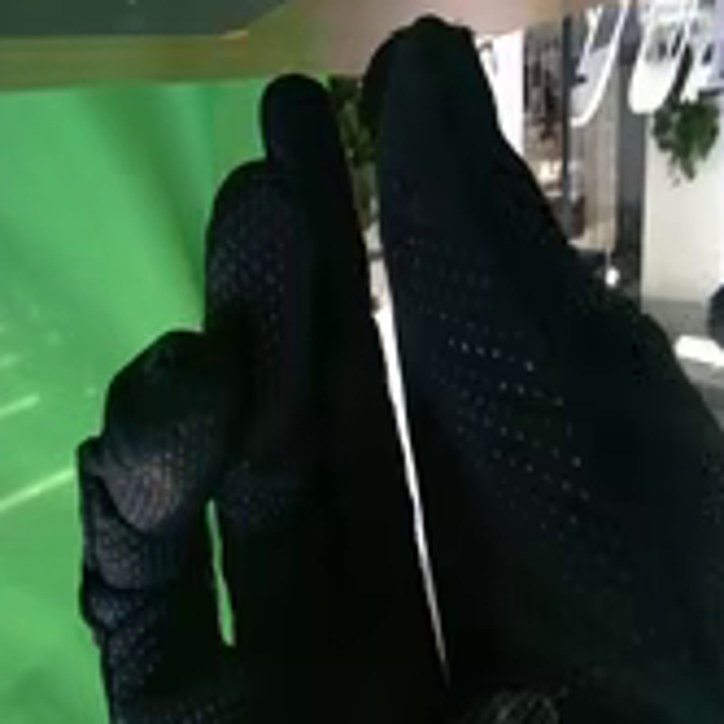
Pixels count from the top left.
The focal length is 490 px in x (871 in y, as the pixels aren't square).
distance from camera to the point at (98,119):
108.1 cm.
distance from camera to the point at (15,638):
104.5 cm.
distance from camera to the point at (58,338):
106.1 cm.
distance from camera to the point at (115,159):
111.1 cm.
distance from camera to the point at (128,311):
114.9 cm.
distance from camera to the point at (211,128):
125.1 cm.
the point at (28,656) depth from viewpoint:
106.2 cm.
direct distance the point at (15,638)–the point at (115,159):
63.0 cm.
